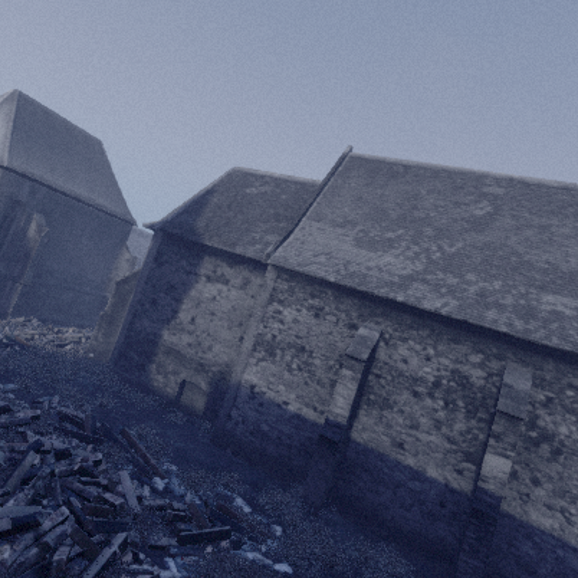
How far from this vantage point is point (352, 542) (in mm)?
12994

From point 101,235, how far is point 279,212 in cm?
1408

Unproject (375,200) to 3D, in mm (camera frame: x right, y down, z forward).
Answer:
(3529, -3739, 19053)

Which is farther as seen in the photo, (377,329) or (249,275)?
(249,275)

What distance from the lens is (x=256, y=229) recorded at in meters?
19.7

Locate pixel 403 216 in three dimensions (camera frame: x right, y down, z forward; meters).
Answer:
(4.40, -2.94, 18.23)

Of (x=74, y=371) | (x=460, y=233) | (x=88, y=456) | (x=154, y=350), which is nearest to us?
(x=88, y=456)

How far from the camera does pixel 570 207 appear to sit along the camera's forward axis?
17.2 meters

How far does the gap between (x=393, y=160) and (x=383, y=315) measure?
8.20 meters

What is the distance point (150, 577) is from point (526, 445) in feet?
34.3

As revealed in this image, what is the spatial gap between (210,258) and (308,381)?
677 centimetres

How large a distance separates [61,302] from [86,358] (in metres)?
6.25

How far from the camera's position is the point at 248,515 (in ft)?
39.7

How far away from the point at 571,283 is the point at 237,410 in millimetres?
11764

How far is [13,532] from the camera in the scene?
8.05 m

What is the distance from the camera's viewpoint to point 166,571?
9286 millimetres

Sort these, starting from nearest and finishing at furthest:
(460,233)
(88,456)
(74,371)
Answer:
1. (88,456)
2. (460,233)
3. (74,371)

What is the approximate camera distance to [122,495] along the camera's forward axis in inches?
439

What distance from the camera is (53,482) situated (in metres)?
10.2

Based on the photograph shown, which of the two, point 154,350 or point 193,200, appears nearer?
point 154,350

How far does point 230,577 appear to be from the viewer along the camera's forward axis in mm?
9334

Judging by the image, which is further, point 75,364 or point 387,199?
point 75,364

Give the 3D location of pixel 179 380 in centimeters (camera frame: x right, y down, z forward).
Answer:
(-461, 366, 1928)
